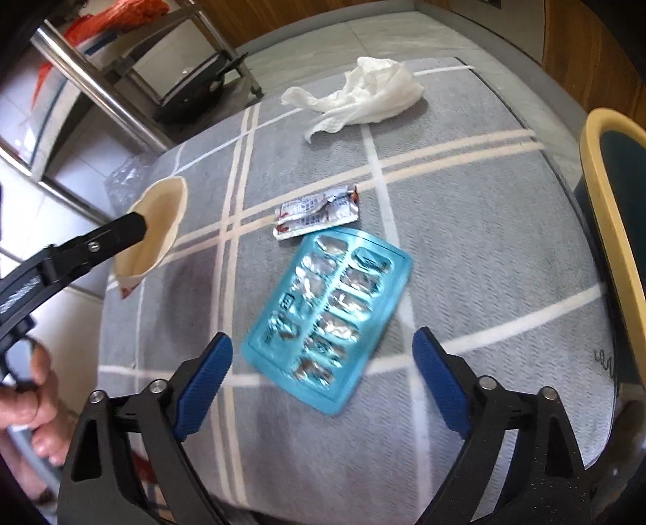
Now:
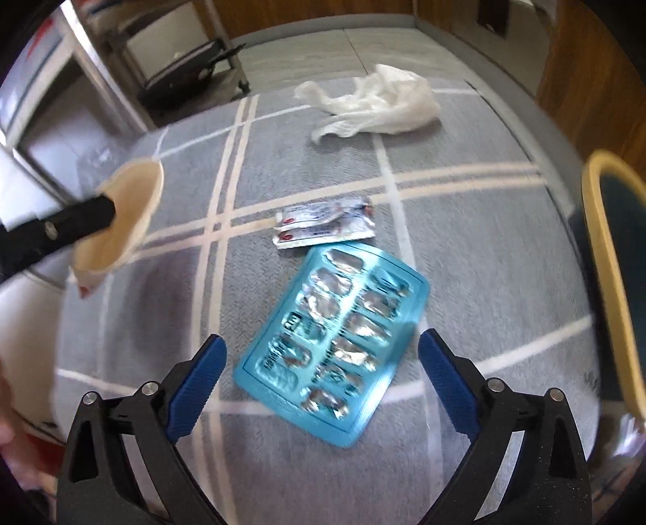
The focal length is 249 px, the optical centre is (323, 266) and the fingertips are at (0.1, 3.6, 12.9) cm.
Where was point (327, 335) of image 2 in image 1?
[314, 310]
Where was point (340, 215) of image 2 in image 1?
[325, 204]
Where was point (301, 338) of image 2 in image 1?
[294, 315]
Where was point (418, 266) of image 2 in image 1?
[402, 244]
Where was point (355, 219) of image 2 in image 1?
[340, 207]
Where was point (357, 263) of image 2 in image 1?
[342, 245]
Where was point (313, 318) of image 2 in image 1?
[304, 296]
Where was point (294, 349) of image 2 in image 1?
[288, 325]
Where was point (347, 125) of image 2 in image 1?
[334, 121]
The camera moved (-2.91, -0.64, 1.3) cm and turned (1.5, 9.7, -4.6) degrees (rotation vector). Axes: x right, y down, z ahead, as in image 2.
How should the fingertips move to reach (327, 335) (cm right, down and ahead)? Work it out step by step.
Match in image 1: (314, 310)
Lens distortion: small
Corrected for the turn = (314, 310) rotated by (-1.5, -9.7, 4.6) degrees = (267, 315)
Parallax in x = 267 - 327 = -60 px
Pixels from centre = 267 - 323 = -56 px
Depth = (focal length * move right - pixels from centre * move ahead) / parallax = (249 * (-2.91) - (-56) * 1.3) / (-60) = (-724.59 - (-72.8)) / (-60) = -651.79 / (-60) = 10.9 cm
Right of the camera = (x - centre x) * depth / focal length = (327 - 323) * 10.9 / 249 = 0.2 cm
Down from the camera = (y - centre y) * depth / focal length = (335 - 266) * 10.9 / 249 = 3.0 cm
From the fingertips = (right, down, depth) - fingertips = (0.2, 3.0, 10.9) - (0.1, 3.6, 12.9) = (0.1, -0.6, -2.0) cm
Would closing now pinch that exact spot? maybe
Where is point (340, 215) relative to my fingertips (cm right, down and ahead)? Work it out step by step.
Match in image 1: (325, 204)
Lens distortion: small
Corrected for the turn = (325, 204) rotated by (-1.5, -9.7, 4.6) degrees = (287, 209)
Parallax in x = 287 - 340 = -53 px
Pixels from centre = 287 - 323 = -36 px
Depth = (focal length * move right - pixels from centre * move ahead) / parallax = (249 * (-2.91) - (-36) * 1.3) / (-53) = (-724.59 - (-46.8)) / (-53) = -677.79 / (-53) = 12.8 cm
Right of the camera = (x - centre x) * depth / focal length = (340 - 323) * 12.8 / 249 = 0.9 cm
Down from the camera = (y - centre y) * depth / focal length = (215 - 266) * 12.8 / 249 = -2.6 cm
From the fingertips = (right, down, depth) - fingertips = (0.9, -2.6, 12.8) - (0.1, 3.6, 12.9) = (0.8, -6.2, -0.1) cm
Would closing now pinch that exact spot? no
